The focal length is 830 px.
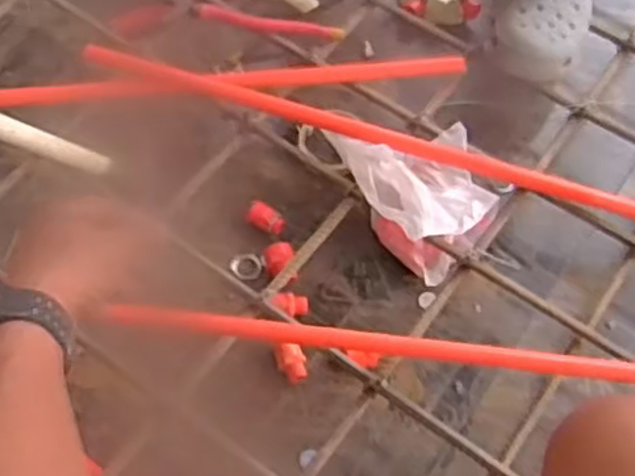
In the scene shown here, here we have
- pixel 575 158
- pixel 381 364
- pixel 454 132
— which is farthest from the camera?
pixel 575 158

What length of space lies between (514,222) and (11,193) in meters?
0.616

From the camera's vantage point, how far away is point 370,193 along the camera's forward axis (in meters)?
0.933

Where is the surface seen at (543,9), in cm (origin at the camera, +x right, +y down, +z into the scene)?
(27.7, -27.9, 102.6)

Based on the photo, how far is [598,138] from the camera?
106.3 cm

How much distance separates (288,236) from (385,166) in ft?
0.525

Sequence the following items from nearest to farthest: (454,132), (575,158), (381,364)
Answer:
(381,364) → (454,132) → (575,158)

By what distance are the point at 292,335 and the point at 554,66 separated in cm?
46.4

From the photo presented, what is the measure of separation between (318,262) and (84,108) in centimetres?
36.4

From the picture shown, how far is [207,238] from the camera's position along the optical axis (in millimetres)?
1019

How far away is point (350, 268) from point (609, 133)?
379mm

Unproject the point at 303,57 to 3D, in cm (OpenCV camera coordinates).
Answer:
(-1.9, -23.1, 106.7)

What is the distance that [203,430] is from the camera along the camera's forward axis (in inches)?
32.98

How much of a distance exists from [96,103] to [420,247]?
450 millimetres

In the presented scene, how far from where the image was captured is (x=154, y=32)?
1.070m

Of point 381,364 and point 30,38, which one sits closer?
point 381,364

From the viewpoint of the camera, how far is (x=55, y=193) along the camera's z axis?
98.5 cm

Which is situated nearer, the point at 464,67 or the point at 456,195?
the point at 456,195

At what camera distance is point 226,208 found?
1.030 m

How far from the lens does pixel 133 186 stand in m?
1.079

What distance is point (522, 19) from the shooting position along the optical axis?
1015 millimetres

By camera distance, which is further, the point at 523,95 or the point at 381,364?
the point at 523,95

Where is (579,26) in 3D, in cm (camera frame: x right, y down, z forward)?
(32.3, -26.1, 103.8)
